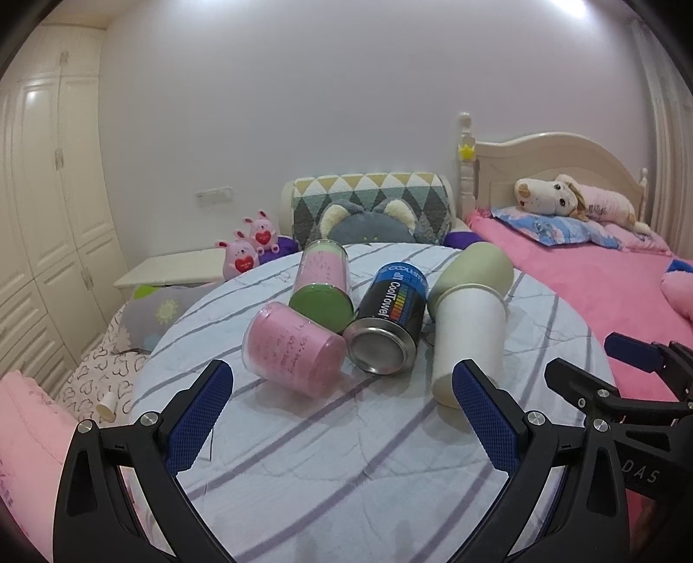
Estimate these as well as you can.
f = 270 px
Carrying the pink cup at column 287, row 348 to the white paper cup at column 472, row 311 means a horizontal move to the right in the frame.
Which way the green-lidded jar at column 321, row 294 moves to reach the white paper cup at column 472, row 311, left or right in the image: right.
